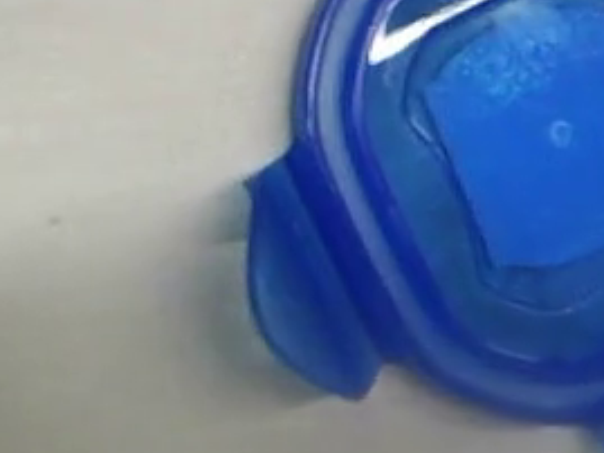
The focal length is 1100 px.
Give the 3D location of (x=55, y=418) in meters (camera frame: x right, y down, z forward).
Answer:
(-0.033, 0.025, 0.149)

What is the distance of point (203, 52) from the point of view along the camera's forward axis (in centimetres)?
15.7

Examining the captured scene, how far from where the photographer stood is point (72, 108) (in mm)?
151

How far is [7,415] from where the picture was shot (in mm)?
147

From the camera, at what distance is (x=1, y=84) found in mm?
149

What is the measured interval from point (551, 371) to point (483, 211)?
0.025 m

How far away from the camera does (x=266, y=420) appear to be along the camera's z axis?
6.17 inches

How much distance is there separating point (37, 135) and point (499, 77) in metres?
0.069

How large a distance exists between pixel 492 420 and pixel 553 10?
0.063 meters

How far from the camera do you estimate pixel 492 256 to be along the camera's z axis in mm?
165

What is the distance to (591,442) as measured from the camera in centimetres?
17.0

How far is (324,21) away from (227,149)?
23 millimetres

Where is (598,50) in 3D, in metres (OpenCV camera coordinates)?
(0.046, -0.027, 0.171)

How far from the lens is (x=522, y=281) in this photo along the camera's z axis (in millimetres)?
165

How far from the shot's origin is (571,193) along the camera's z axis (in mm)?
169

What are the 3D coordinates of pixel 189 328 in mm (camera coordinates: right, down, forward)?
(-16, 14, 154)

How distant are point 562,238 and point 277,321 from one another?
2.03 inches
